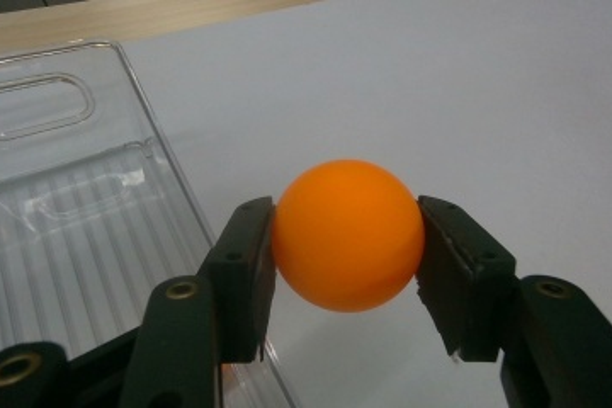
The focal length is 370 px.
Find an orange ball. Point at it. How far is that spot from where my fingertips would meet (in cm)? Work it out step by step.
Where the fingertips would meet: pixel (341, 228), depth ≈ 11.4 cm
Orange ball: pixel (347, 228), depth ≈ 7.0 cm
Forward = object depth - fingertip depth = 7.0 - 11.4 = -4.4 cm
Right of the fingertips ≈ -0.2 cm
Down from the fingertips ≈ -0.3 cm
Straight-line distance = sqrt(forward^2 + right^2 + down^2) = sqrt((-4.4)^2 + (-0.2)^2 + (-0.3)^2) = 4.4 cm
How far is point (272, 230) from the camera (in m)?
0.090
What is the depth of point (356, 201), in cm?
7.2
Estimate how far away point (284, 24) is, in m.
0.332
